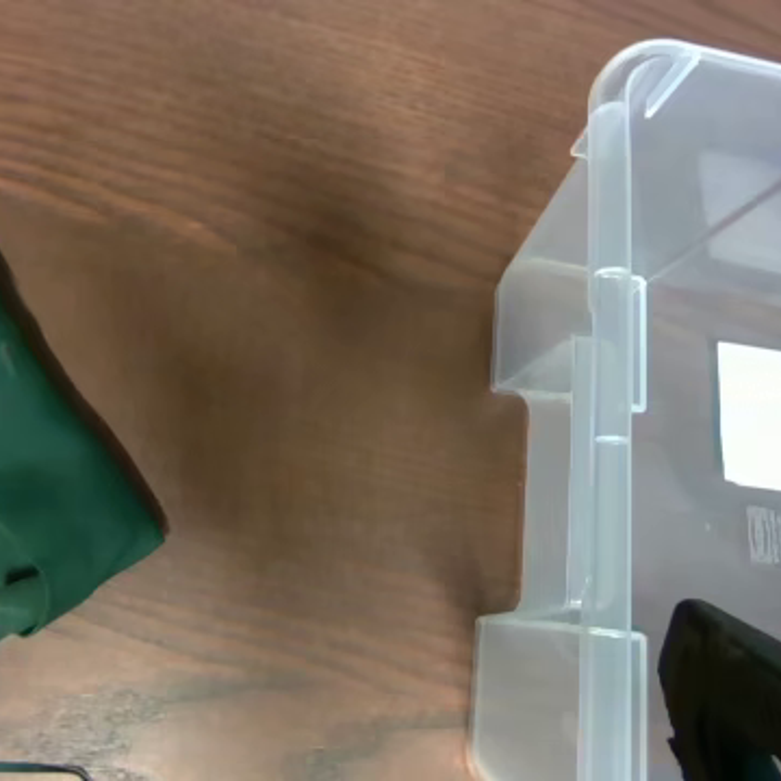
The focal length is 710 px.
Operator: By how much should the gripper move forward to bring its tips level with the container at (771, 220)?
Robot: ~9.1 inches
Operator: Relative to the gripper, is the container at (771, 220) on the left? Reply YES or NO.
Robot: NO
